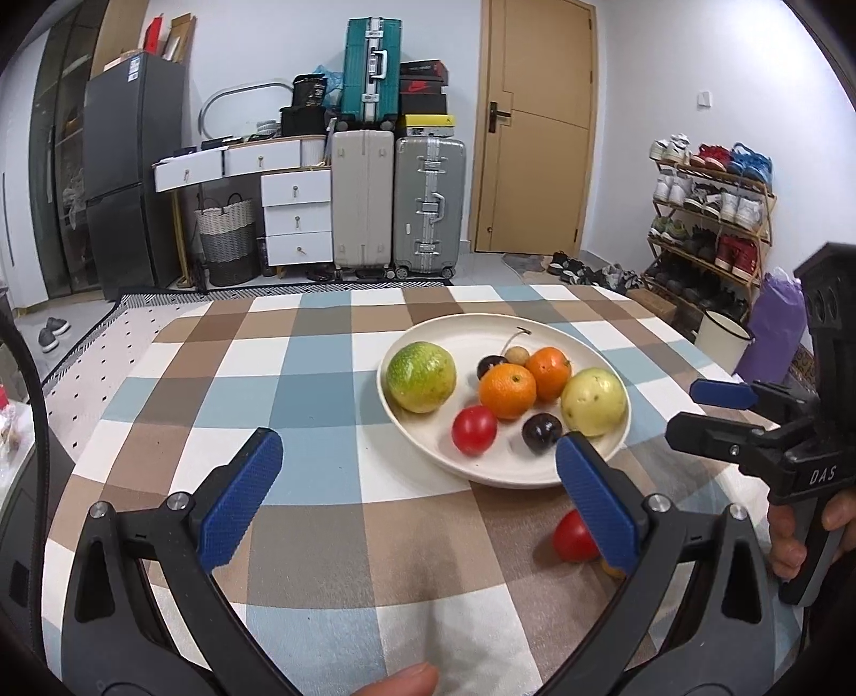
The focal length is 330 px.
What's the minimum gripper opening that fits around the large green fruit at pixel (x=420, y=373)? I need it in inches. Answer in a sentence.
The large green fruit at pixel (x=420, y=373) is approximately 1.9 inches in width.
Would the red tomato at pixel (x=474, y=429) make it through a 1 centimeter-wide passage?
no
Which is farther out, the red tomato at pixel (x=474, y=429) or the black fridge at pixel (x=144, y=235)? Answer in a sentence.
Comparing the black fridge at pixel (x=144, y=235) and the red tomato at pixel (x=474, y=429), the more distant object is the black fridge.
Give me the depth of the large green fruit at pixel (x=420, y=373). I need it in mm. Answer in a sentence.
The camera sees the large green fruit at pixel (x=420, y=373) at a depth of 207 millimeters.
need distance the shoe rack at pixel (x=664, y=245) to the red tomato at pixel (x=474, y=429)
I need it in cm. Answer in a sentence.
The straight-line distance between the shoe rack at pixel (x=664, y=245) and the red tomato at pixel (x=474, y=429) is 170.1 centimeters.
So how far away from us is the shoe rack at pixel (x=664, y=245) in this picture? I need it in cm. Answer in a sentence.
The shoe rack at pixel (x=664, y=245) lies at roughly 127.4 centimeters from the camera.
